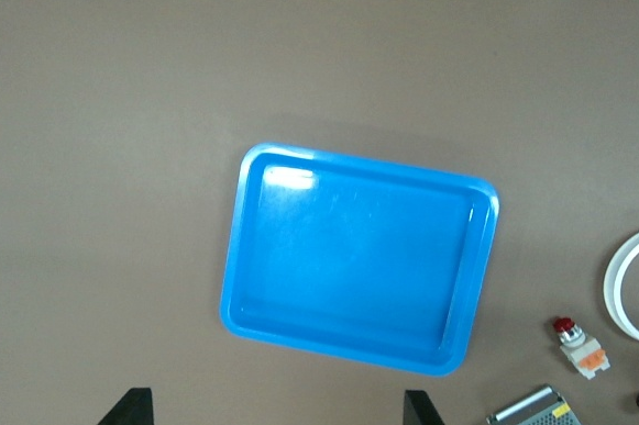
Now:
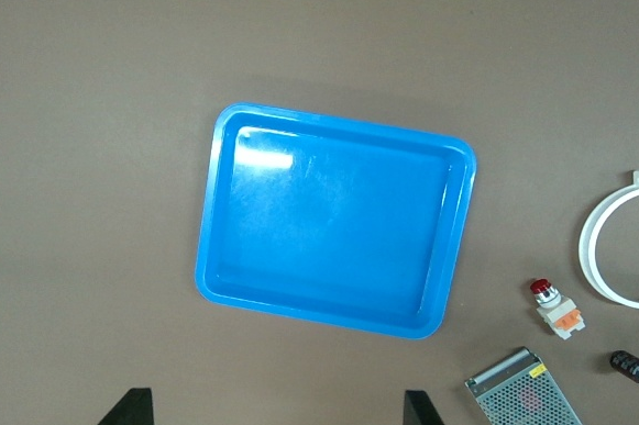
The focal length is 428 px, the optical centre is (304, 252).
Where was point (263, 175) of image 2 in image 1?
[287, 211]
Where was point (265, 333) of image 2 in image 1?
[287, 365]
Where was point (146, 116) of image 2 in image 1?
[175, 153]
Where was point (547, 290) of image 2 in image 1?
[571, 329]
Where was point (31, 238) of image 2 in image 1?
[61, 269]
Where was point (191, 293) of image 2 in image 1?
[215, 325]
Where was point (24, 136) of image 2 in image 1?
[58, 171]
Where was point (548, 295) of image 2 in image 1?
[572, 335]
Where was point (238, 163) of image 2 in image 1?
[263, 199]
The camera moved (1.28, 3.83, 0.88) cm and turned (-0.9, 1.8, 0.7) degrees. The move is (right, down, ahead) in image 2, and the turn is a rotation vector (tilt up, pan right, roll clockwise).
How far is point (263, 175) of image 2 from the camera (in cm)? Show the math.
Same point in image 1: (287, 211)
Lens distortion: small
Without the rotation = (287, 211) rotated by (0.9, -1.8, -0.7) degrees = (273, 204)
Shift in y = 204 - 175 = 29 px
Pixels from centre = 204 - 252 = -48 px
Depth = (focal length * move down - pixels from centre * move ahead) / shift = (428 * 3.83 - (-48) * 0.88) / 29 = (1639.24 - (-42.24)) / 29 = 1681.48 / 29 = 58.0 cm
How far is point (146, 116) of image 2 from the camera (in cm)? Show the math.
Same point in image 1: (175, 153)
Lens distortion: small
Without the rotation = (175, 153) rotated by (0.9, -1.8, -0.7) degrees = (158, 147)
Shift in y = 147 - 116 = 31 px
Pixels from centre = 147 - 252 = -105 px
Depth = (focal length * move down - pixels from centre * move ahead) / shift = (428 * 3.83 - (-105) * 0.88) / 31 = (1639.24 - (-92.4)) / 31 = 1731.64 / 31 = 55.9 cm
